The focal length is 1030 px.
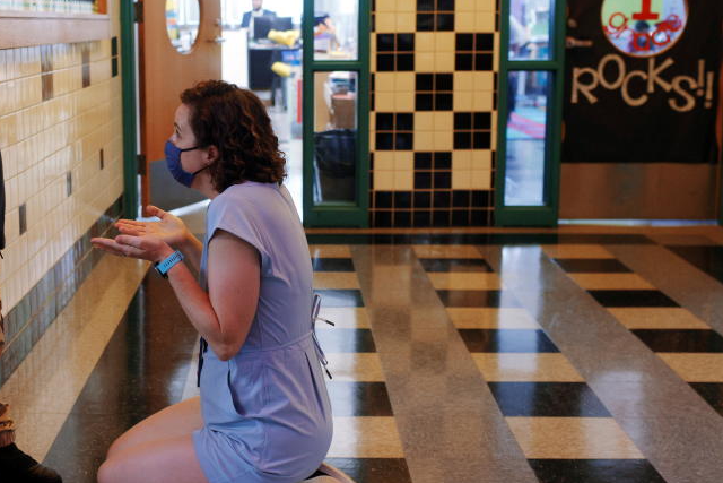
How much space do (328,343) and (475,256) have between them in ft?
5.13

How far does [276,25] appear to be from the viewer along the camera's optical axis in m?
12.9

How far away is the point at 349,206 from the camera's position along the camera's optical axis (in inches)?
234

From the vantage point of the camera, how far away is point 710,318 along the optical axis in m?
4.23

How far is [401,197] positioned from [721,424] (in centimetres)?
300

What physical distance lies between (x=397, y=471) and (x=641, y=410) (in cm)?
90

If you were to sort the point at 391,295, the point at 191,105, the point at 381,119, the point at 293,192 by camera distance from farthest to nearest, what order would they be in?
the point at 293,192 → the point at 381,119 → the point at 391,295 → the point at 191,105

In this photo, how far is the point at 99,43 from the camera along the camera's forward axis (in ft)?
16.5

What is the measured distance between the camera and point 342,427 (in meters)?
3.07

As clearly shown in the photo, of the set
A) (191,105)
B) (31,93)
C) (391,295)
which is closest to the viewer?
(191,105)

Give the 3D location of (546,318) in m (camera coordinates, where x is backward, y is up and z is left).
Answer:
(-4.18, -0.30, -0.73)

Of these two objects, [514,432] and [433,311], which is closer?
[514,432]

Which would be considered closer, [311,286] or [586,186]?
[311,286]

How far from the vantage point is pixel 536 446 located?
2.98m

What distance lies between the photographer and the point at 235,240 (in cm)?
225

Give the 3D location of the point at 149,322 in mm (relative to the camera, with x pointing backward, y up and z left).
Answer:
(-4032, -320, 832)

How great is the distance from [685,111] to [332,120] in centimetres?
215

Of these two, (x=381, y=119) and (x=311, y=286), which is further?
(x=381, y=119)

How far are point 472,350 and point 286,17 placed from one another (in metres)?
10.0

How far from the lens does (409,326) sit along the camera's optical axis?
160 inches

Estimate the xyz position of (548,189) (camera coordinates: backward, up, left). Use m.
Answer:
(-6.01, 0.30, -1.07)

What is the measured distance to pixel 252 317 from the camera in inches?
89.6

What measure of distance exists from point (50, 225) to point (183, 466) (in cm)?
185
